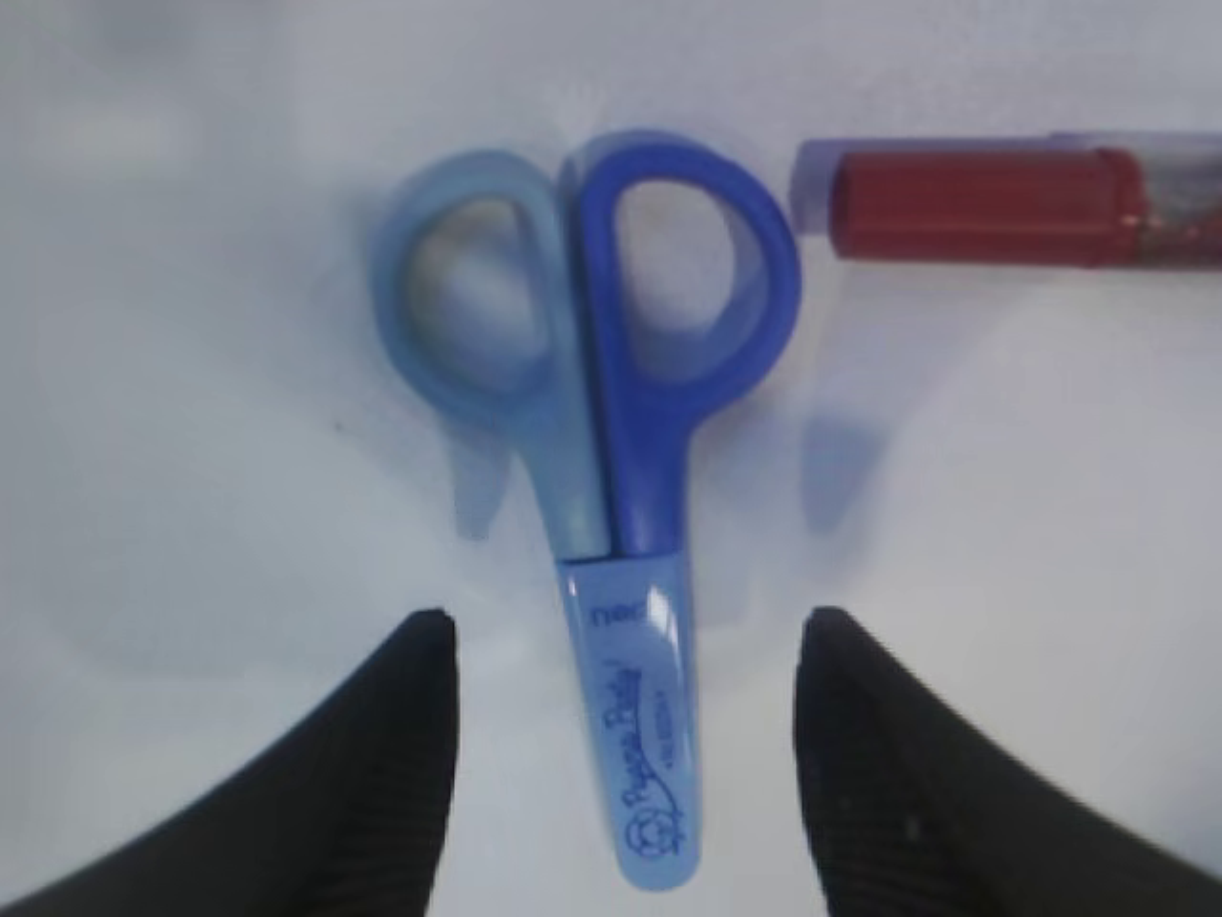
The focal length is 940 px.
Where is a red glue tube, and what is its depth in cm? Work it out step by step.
Position in the image: (1110, 205)
Edge pixels: (1026, 149), (1026, 262)
Size in pixels = 262 − 149 = 113 px
Actual size ≈ 1.3 cm
Distance = focal length × actual size ÷ size in pixels = 940 × 1.3 ÷ 113 = 10.8 cm
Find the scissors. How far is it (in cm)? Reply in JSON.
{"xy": [600, 428], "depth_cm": 12.4}
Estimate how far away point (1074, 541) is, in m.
0.138
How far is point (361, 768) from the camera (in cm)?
8.2
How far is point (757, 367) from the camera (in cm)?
11.9
